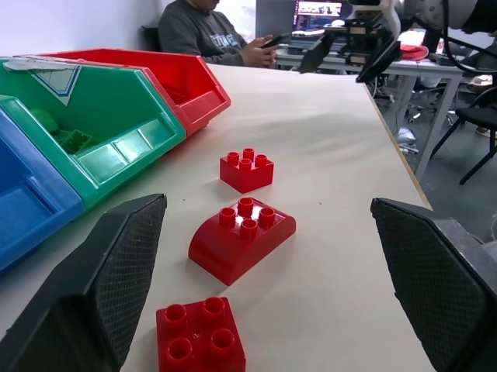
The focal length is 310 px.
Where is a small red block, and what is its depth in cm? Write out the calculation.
Position in the image: (244, 232)
Opposite edges: (201, 266), (272, 208)
Apparent size = √((272 − 201)² + (266 − 208)²) = 92 px
True size ≈ 5.2 cm
Distance = focal length × true size ÷ apparent size = 310 × 5.2 ÷ 92 = 17.5 cm
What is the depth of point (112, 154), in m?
0.201
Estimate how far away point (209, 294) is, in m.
0.152
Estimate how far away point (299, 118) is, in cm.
41.5
